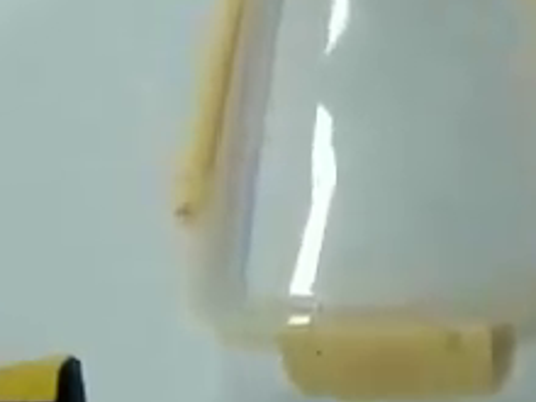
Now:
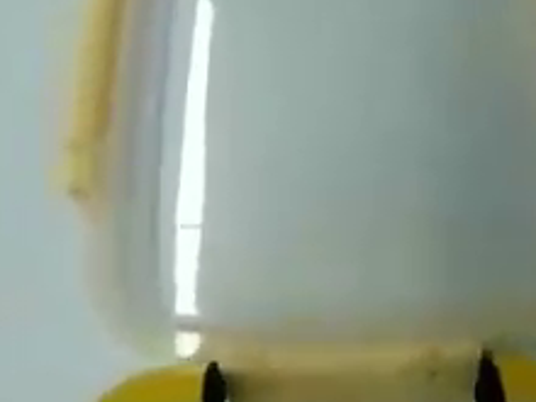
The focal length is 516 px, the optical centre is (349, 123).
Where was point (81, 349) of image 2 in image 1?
[172, 329]
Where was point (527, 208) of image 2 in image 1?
out of view
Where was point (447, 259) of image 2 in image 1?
[468, 256]
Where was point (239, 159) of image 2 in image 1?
[312, 184]
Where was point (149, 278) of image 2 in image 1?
[235, 271]
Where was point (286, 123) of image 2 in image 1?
[348, 157]
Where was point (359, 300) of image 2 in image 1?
[395, 288]
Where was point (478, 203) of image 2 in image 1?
[496, 213]
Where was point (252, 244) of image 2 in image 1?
[316, 245]
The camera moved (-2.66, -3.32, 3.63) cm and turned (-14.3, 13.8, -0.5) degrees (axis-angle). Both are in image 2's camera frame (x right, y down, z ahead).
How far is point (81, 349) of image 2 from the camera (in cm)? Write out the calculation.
Same point in image 1: (172, 329)
Lens distortion: too large to triangulate
Estimated depth ≈ 12.4 cm
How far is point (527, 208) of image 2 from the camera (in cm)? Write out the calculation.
Same point in image 1: out of view, so can't triangulate
Estimated depth ≈ 13.1 cm
